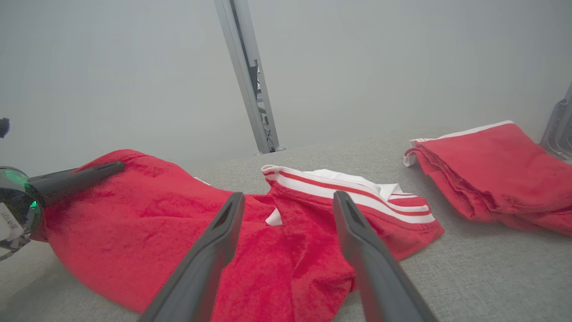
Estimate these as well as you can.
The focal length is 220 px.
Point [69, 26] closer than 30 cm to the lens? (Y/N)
N
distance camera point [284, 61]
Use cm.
Around 60.7 cm
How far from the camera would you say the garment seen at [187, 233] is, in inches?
Around 7.7 in
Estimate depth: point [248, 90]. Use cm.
Around 63.8 cm
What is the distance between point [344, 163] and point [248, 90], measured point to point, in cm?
Around 42.1 cm
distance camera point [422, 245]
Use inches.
Around 6.7 in
